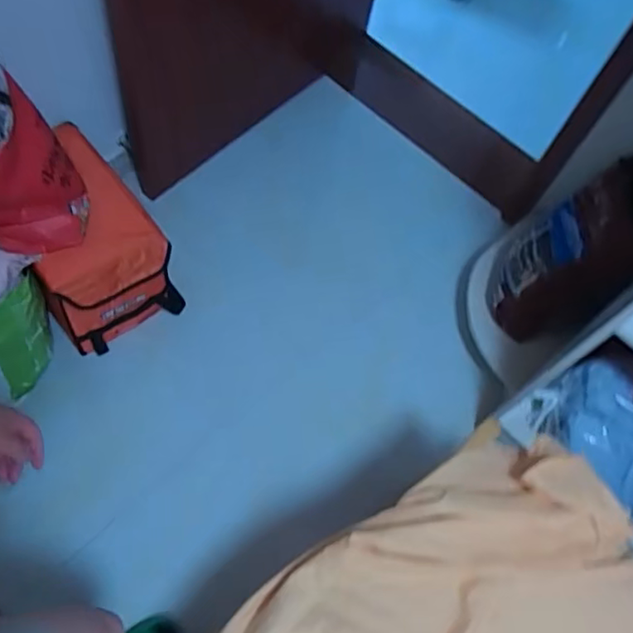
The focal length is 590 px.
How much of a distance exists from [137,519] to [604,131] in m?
1.514

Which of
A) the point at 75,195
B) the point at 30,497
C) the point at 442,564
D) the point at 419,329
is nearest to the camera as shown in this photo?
the point at 442,564

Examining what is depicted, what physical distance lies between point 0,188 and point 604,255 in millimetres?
1247

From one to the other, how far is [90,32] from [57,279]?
0.586 meters

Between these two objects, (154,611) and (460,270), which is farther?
(460,270)

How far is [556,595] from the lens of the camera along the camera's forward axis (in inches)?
35.78

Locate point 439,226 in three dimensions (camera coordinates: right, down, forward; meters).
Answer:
(0.357, -0.262, 1.836)

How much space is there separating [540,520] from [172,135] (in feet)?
4.538

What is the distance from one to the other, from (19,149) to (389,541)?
3.045 feet

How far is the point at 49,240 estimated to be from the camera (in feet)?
3.973

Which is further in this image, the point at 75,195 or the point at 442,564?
the point at 75,195

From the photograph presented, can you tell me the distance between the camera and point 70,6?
130.4 centimetres

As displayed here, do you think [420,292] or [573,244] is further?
[420,292]

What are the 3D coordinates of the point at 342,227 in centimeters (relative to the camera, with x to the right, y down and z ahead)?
(7.3, -26.4, 182.7)

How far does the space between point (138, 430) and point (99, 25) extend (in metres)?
0.963

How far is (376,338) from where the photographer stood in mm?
1719

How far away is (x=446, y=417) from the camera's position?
155.5cm

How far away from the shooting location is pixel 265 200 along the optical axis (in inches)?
71.97

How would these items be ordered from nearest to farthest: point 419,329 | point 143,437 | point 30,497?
point 30,497 → point 143,437 → point 419,329

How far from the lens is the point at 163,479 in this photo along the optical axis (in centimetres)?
145.1

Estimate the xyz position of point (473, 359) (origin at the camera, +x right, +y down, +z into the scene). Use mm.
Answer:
(423, 119, 1668)

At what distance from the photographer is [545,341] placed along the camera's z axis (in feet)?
4.937

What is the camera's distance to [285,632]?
0.838 metres
